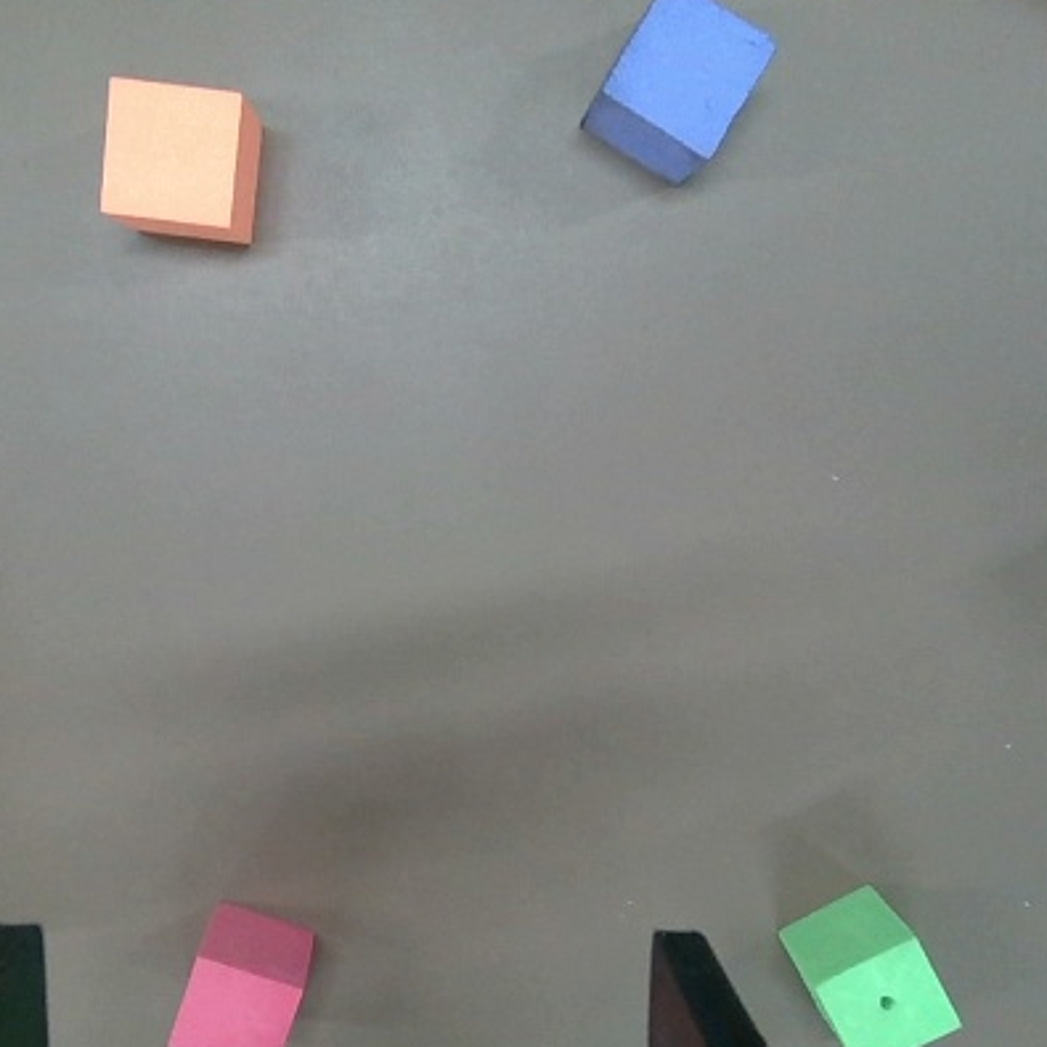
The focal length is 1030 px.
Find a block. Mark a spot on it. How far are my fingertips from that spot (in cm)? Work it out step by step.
Where the fingertips would meet: at (352, 953), depth ~ 16.4 cm
Block: at (687, 70), depth ~ 46.0 cm
Ahead = object depth - fingertip depth = 46.0 - 16.4 = 29.6 cm
Right of the fingertips ~ 13.3 cm
Down from the fingertips ~ -28.6 cm
Total distance = sqrt(ahead**2 + right**2 + down**2) = sqrt(29.6**2 + 13.3**2 + (-28.6)**2) = 43.3 cm
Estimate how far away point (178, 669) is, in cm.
56.8
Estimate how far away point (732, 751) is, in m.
0.578
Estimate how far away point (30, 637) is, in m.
0.565
